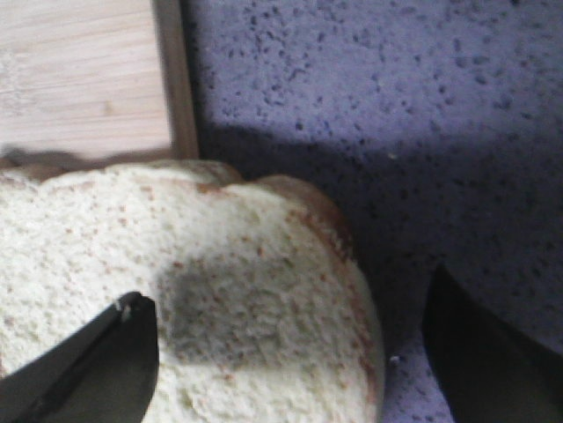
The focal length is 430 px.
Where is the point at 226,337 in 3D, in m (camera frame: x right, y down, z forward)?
(-0.015, 0.040, 0.128)

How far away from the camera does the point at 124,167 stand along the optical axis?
12.9cm

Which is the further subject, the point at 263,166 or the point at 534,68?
the point at 263,166

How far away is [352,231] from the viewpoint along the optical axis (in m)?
0.144

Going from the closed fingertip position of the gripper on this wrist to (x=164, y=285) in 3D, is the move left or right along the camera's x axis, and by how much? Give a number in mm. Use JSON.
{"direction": "left", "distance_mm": 38}

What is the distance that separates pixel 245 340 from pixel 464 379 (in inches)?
2.34

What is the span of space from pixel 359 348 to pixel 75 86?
0.124 meters

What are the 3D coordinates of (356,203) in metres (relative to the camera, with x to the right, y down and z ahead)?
(0.026, 0.001, 0.141)

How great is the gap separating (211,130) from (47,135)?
6.0cm

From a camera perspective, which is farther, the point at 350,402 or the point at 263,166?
the point at 263,166

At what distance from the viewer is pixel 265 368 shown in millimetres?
126

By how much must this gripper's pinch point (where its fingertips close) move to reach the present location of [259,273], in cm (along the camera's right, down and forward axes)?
(-0.8, -1.2, 0.4)

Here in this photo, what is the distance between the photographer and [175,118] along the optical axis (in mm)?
141

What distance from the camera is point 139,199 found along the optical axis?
0.423ft

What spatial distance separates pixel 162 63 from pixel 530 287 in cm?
13.0

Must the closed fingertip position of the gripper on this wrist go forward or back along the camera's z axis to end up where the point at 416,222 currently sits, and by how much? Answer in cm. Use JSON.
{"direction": "forward", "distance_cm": 2.0}

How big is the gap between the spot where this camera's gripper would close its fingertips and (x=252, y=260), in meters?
0.019

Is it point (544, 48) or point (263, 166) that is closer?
point (544, 48)

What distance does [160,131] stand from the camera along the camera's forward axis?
0.463 ft

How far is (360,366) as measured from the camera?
11.7cm

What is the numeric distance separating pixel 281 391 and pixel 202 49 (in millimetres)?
112

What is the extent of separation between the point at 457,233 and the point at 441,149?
0.086 ft

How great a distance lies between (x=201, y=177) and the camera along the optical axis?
121 mm

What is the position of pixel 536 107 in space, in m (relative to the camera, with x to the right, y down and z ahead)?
(0.071, -0.026, 0.120)

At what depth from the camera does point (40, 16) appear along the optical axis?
0.147m
